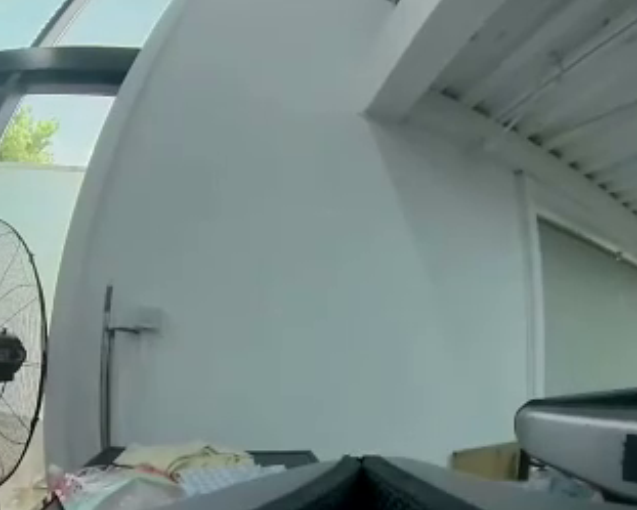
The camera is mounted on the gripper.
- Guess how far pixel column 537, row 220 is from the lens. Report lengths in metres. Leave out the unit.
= 1.96
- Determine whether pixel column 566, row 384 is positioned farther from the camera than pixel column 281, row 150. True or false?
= True
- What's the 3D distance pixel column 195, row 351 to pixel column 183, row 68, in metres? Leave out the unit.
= 1.24
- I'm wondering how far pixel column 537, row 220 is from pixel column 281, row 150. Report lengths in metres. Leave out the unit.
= 1.85
